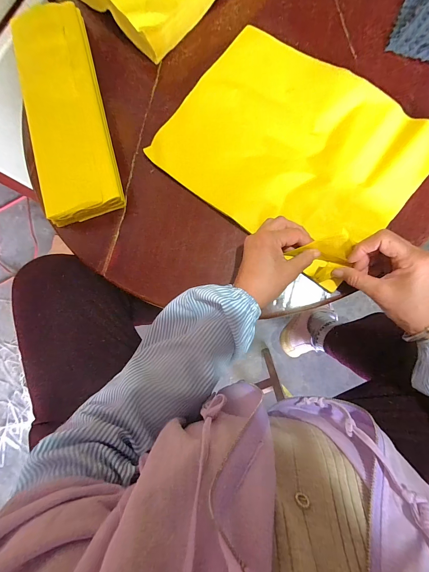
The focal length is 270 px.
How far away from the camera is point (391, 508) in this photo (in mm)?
191

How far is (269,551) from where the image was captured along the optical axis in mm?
153

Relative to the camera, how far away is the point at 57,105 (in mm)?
417

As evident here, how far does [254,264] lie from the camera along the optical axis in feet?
1.083

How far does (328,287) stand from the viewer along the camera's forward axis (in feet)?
1.236

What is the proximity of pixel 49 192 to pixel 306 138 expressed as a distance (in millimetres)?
386

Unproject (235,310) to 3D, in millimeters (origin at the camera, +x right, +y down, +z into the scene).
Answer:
(23, 28, 299)

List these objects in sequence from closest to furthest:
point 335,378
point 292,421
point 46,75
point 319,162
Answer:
1. point 292,421
2. point 319,162
3. point 46,75
4. point 335,378

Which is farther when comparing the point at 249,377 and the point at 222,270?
the point at 249,377

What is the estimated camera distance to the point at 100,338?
389mm

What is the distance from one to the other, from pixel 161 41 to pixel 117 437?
552mm

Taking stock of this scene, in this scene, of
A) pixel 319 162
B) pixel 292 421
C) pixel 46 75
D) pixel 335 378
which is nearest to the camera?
pixel 292 421

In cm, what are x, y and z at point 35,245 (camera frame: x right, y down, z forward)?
(-66.6, -15.1, 101.6)

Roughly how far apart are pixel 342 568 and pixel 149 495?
5.32 inches

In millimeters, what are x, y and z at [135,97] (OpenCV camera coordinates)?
(-131, -314, 452)

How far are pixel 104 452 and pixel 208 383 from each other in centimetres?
11.2

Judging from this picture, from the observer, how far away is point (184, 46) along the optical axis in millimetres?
449

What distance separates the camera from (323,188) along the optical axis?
379mm

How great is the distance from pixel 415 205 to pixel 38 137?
568 mm

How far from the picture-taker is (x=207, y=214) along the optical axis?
1.349 feet

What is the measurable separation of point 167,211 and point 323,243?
0.237m

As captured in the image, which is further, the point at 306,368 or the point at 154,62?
the point at 306,368

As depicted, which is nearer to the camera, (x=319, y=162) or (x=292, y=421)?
(x=292, y=421)
